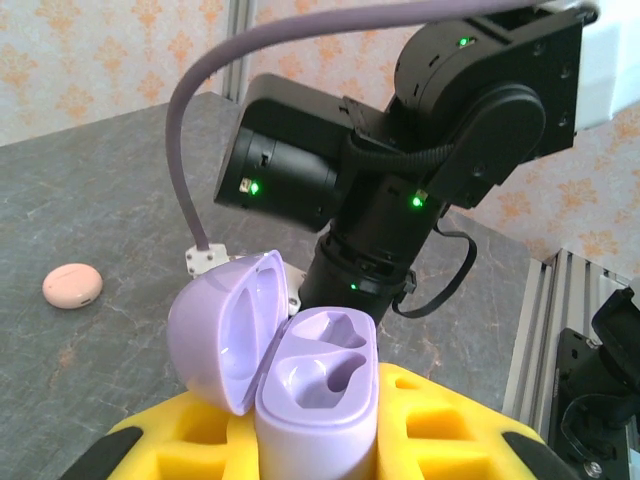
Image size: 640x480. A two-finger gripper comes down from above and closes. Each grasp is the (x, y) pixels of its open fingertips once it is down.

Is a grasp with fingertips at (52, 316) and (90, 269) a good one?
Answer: Yes

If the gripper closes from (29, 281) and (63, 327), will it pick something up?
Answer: No

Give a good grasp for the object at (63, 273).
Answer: [[31, 301], [114, 282]]

